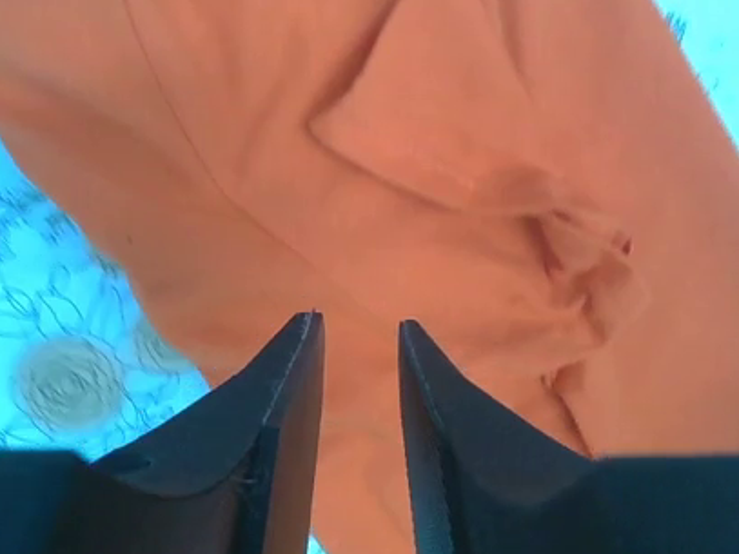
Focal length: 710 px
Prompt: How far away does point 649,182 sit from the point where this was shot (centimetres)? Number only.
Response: 26.5

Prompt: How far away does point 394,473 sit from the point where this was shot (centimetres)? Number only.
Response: 27.7

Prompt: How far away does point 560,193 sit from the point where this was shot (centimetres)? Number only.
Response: 25.4

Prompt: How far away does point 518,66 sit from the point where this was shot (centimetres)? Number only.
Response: 25.0

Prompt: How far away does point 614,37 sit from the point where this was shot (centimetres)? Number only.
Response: 25.2

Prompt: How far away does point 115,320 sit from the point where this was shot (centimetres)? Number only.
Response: 25.1

